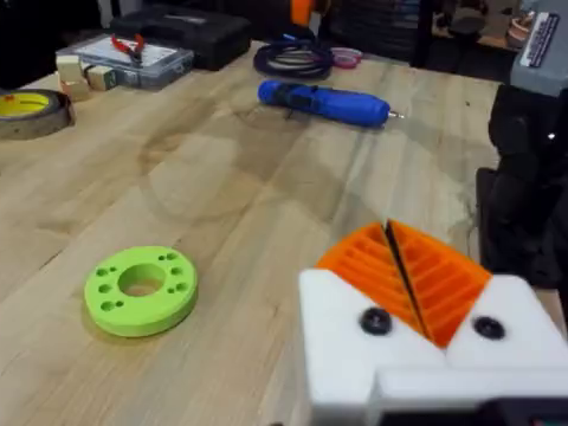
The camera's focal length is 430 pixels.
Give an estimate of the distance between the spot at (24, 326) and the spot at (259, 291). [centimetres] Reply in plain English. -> The spot at (24, 326) and the spot at (259, 291) sit about 18.6 cm from each other.
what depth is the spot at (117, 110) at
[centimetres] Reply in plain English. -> The spot at (117, 110) appears at a camera distance of 64.3 cm.
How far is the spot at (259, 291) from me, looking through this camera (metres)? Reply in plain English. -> The distance between the lens and the spot at (259, 291) is 0.377 m.
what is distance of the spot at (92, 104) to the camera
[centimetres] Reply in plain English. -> The spot at (92, 104) lies at roughly 65.2 cm from the camera.
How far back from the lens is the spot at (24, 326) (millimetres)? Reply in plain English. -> In this image, the depth of the spot at (24, 326) is roughly 332 mm.
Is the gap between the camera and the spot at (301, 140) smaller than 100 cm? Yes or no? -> yes
